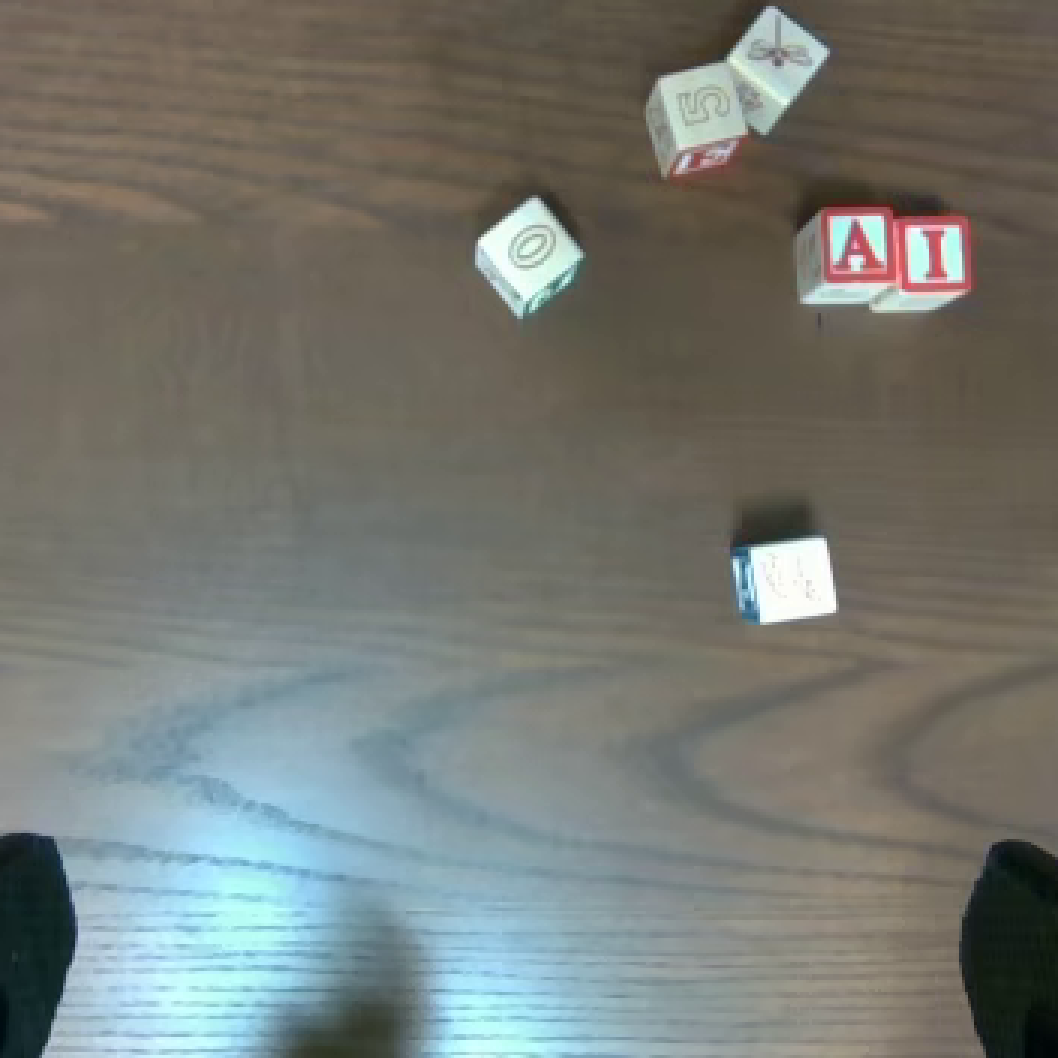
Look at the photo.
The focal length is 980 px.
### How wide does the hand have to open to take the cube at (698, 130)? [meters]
Roughly 0.036 meters.

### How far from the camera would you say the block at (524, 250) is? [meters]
Roughly 0.374 meters.

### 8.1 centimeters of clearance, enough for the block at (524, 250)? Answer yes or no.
Yes.

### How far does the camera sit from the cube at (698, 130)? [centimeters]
Roughly 37.8 centimeters.

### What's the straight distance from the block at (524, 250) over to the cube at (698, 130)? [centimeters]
Roughly 8.3 centimeters.

